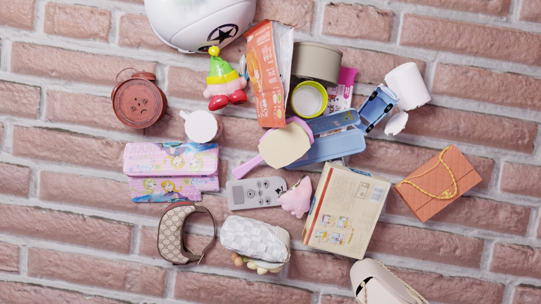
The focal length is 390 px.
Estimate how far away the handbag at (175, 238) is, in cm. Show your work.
Endpoints: (185, 201), (185, 264)
Real span ≈ 15.8 cm
Span in the image = 264 − 201 = 63 px
Distance from the camera = focal length × real span / span in the image = 390 × 15.8 / 63 = 97.8 cm
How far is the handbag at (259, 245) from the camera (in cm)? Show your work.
Endpoints: (220, 242), (290, 242)
Real span ≈ 16.9 cm
Span in the image = 290 − 220 = 70 px
Distance from the camera = focal length × real span / span in the image = 390 × 16.9 / 70 = 94.2 cm
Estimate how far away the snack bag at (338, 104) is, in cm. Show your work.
Endpoints: (344, 67), (332, 134)
Real span ≈ 16.6 cm
Span in the image = √((344 − 332)² + (134 − 67)²) = 68 px
Distance from the camera = focal length × real span / span in the image = 390 × 16.6 / 68 = 95.2 cm
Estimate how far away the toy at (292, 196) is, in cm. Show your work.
Endpoints: (277, 201), (309, 177)
Real span ≈ 9.8 cm
Span in the image = √((309 − 277)² + (201 − 177)²) = 40 px
Distance from the camera = focal length × real span / span in the image = 390 × 9.8 / 40 = 95.6 cm
